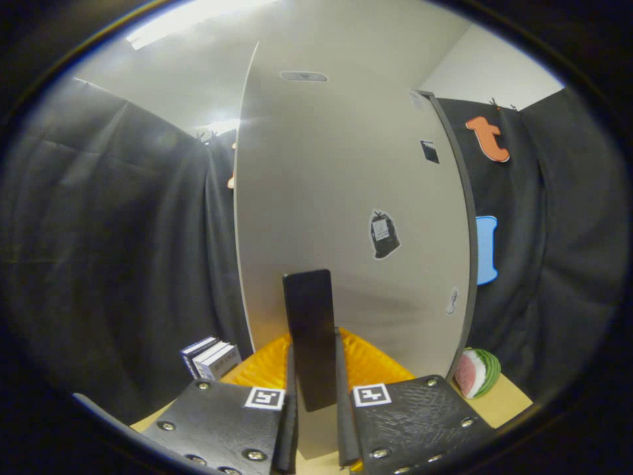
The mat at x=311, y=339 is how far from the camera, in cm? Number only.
12.1
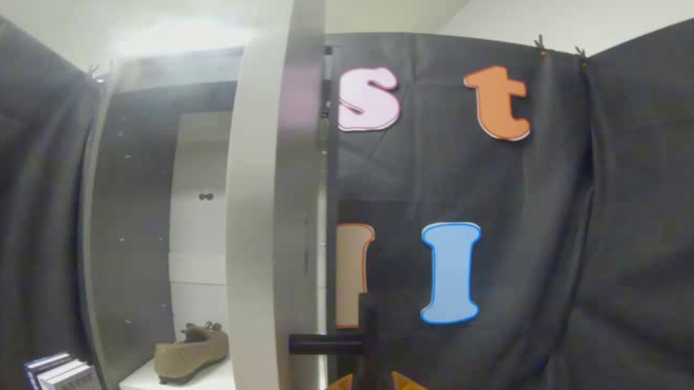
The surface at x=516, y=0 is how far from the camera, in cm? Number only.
110.1
